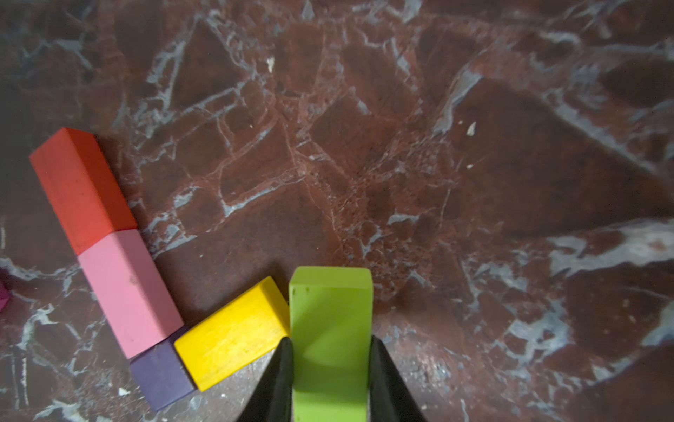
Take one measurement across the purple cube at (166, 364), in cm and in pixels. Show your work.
Real span ≈ 3.0 cm
Opposite edges: (155, 345), (186, 395)
Span in the image = √((186 − 155)² + (395 − 345)²) = 59 px
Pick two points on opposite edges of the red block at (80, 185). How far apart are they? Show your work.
Real span ≈ 5.9 cm
Opposite edges: (55, 134), (105, 236)
Span in the image = √((105 − 55)² + (236 − 134)²) = 114 px
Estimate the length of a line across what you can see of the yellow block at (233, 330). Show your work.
Real span ≈ 2.9 cm
Opposite edges: (219, 309), (253, 360)
Span in the image = √((253 − 219)² + (360 − 309)²) = 61 px
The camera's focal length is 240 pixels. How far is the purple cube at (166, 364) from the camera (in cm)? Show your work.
Distance from the camera = focal length × real span / span in the image = 240 × 3.0 / 59 = 12.2 cm
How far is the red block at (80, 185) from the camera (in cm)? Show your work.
Distance from the camera = focal length × real span / span in the image = 240 × 5.9 / 114 = 12.4 cm
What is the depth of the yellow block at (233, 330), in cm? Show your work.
Distance from the camera = focal length × real span / span in the image = 240 × 2.9 / 61 = 11.4 cm
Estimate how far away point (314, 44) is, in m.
0.118
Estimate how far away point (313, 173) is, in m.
0.122
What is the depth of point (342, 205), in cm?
12.1
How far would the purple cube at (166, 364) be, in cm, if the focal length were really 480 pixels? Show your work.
Distance from the camera = focal length × real span / span in the image = 480 × 3.0 / 59 = 24.4 cm
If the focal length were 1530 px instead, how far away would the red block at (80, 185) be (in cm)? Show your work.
Distance from the camera = focal length × real span / span in the image = 1530 × 5.9 / 114 = 79.2 cm
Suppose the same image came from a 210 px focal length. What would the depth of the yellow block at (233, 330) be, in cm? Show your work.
Distance from the camera = focal length × real span / span in the image = 210 × 2.9 / 61 = 10.0 cm
